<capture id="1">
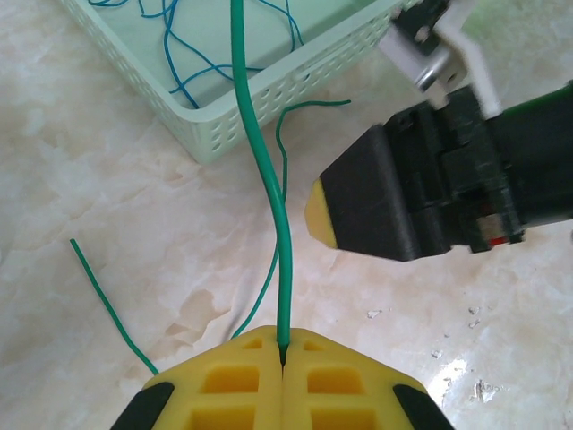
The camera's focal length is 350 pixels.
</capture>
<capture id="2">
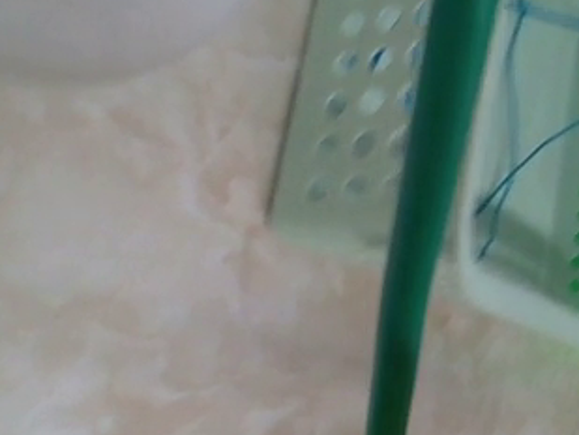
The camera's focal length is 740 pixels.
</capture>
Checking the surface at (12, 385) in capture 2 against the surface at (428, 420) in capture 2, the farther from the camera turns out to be the surface at (428, 420) in capture 2.
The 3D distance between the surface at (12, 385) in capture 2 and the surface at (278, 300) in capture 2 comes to 9.5 cm.
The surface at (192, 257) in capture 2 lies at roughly 23.2 cm from the camera.
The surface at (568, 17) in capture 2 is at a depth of 43.9 cm.
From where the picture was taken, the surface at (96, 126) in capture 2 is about 20.7 cm away.
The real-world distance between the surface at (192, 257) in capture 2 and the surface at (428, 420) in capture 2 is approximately 16.2 cm.
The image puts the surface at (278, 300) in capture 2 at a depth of 26.0 cm.
